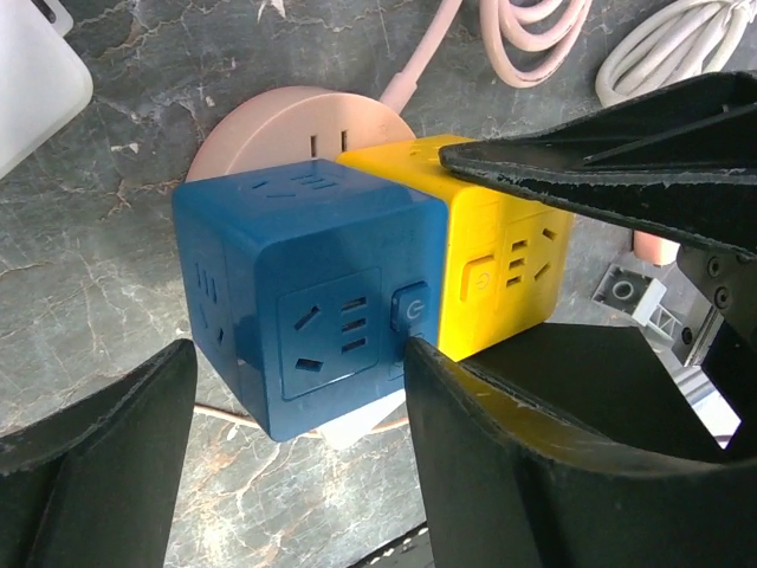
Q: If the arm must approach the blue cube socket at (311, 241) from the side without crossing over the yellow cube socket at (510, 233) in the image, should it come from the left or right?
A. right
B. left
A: B. left
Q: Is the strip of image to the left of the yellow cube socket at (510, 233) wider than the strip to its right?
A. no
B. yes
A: B. yes
